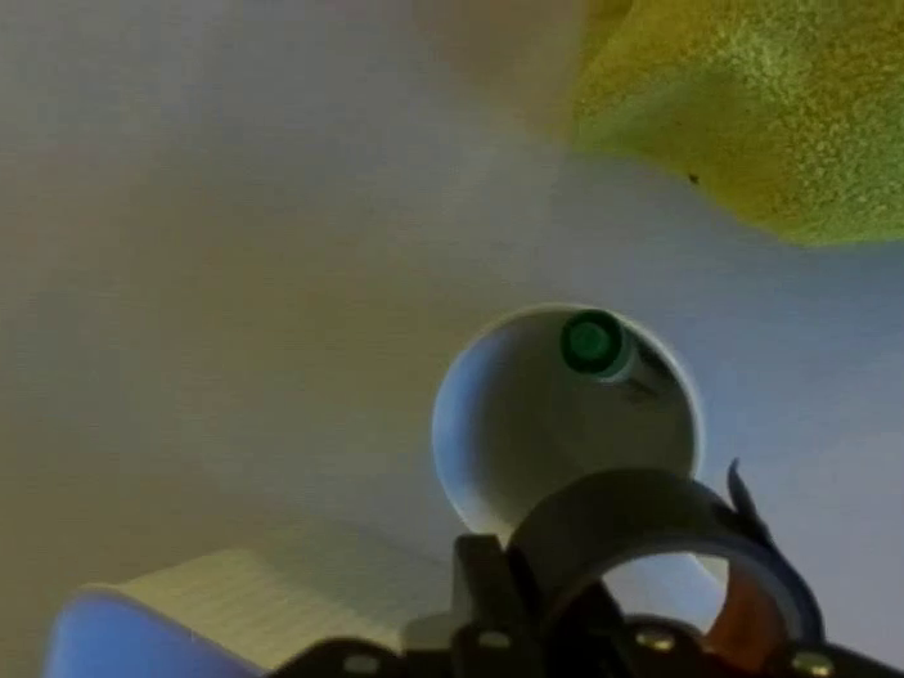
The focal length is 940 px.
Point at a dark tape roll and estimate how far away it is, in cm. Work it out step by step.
Position in the image: (623, 516)
Edges: (508, 548), (781, 554)
Span in the image = √((781 − 508)² + (554 − 548)²) = 273 px
Physical span ≈ 4.3 cm
Distance from the camera = focal length × physical span / span in the image = 940 × 4.3 / 273 = 14.8 cm
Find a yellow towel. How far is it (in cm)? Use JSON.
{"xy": [875, 120], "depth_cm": 27.0}
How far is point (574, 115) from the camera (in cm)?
36.9
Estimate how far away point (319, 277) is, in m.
0.428
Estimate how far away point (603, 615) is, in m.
0.139
